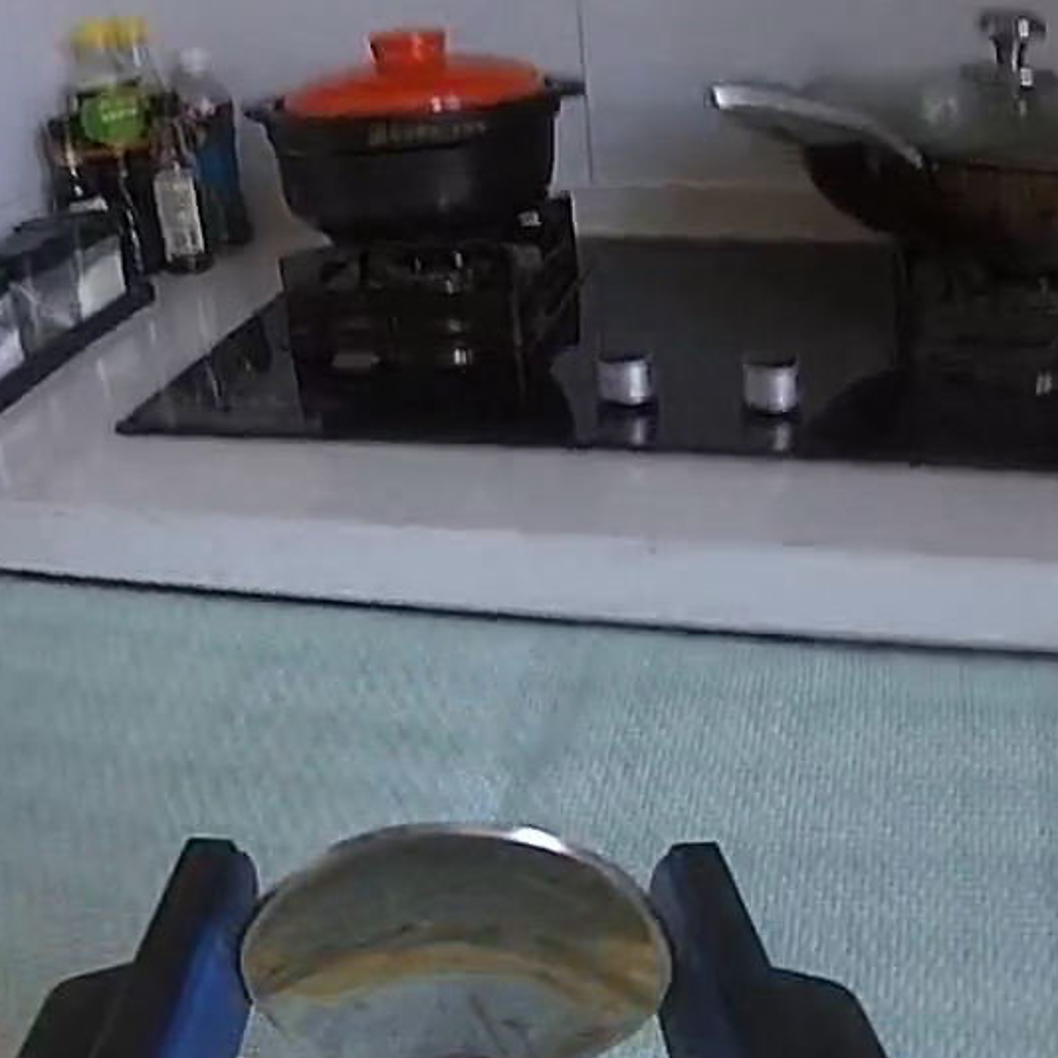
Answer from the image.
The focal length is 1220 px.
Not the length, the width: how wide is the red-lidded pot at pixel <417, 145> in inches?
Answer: roughly 8.0 in
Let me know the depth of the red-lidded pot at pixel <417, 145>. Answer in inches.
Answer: roughly 31.0 in
